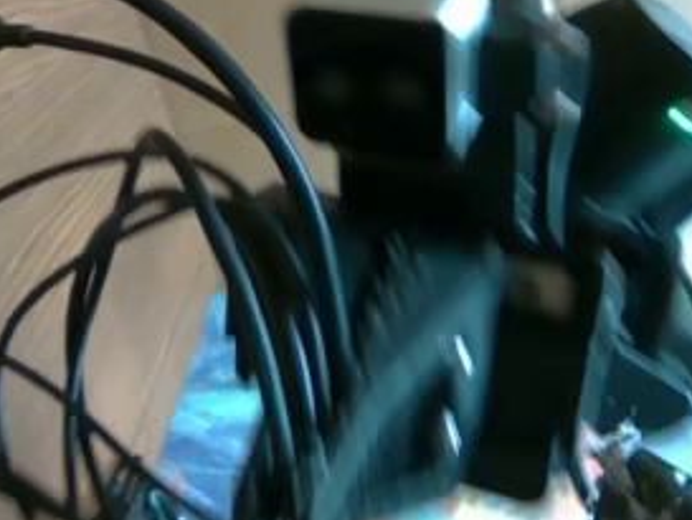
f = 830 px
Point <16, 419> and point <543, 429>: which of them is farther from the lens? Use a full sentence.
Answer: When point <16, 419> and point <543, 429> are compared by camera distance, the farther is point <16, 419>.
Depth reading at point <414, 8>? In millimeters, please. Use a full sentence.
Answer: Seen from the camera, point <414, 8> lies at a depth of 178 mm.
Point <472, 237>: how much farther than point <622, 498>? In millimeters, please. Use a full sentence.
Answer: The front-to-back separation from point <622, 498> back to point <472, 237> is 118 mm.
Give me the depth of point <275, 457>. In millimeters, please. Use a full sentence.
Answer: The z-distance from the camera to point <275, 457> is 162 mm.
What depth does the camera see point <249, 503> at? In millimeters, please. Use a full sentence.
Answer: In this image, the depth of point <249, 503> is roughly 159 mm.
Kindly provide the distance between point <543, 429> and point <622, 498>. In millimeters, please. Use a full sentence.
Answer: The actual distance between point <543, 429> and point <622, 498> is close to 127 mm.
